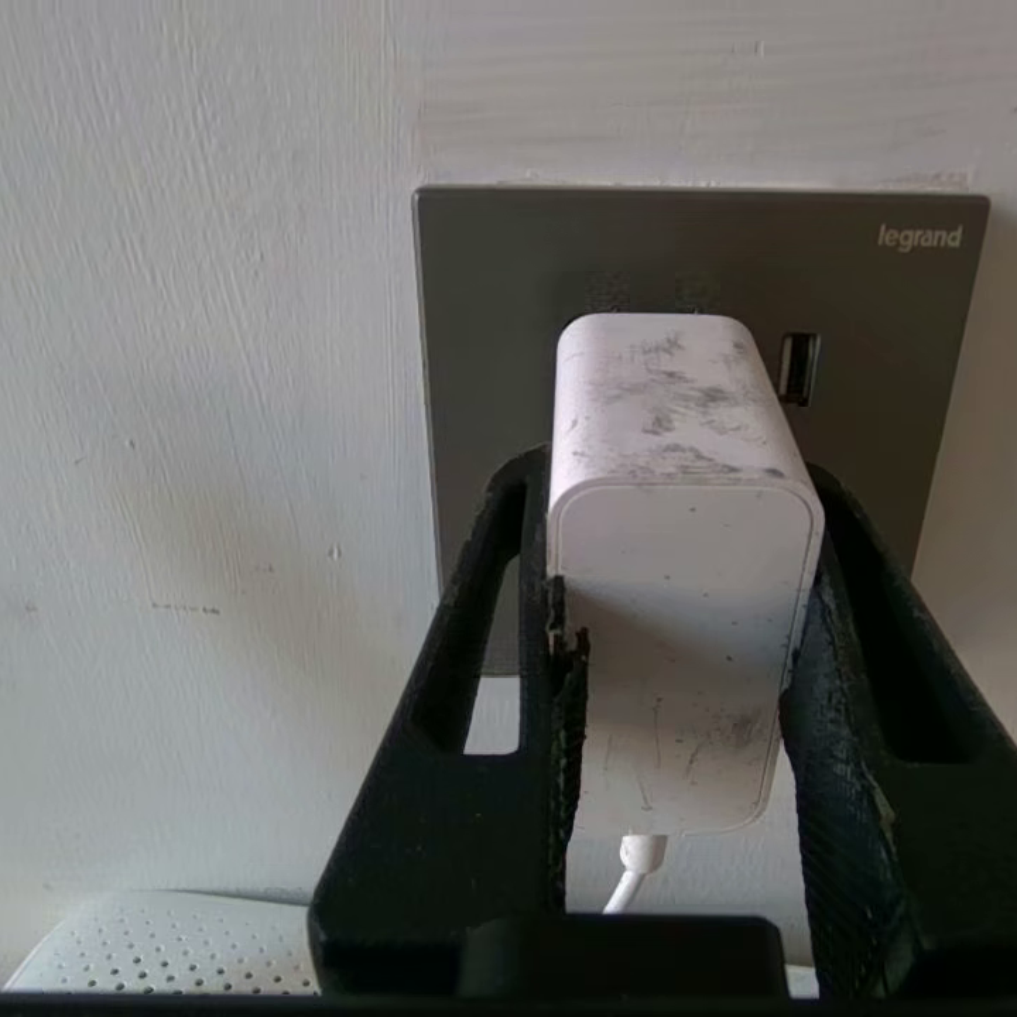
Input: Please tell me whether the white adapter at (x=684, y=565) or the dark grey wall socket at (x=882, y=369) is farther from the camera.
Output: The dark grey wall socket is the more distant one.
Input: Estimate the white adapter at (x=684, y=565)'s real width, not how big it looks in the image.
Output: I'd put it at 2.8 centimeters.
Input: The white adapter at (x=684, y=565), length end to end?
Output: Roughly 7.3 centimeters at its longest.
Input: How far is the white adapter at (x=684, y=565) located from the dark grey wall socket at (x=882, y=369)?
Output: About 7.3 centimeters, straight-line.
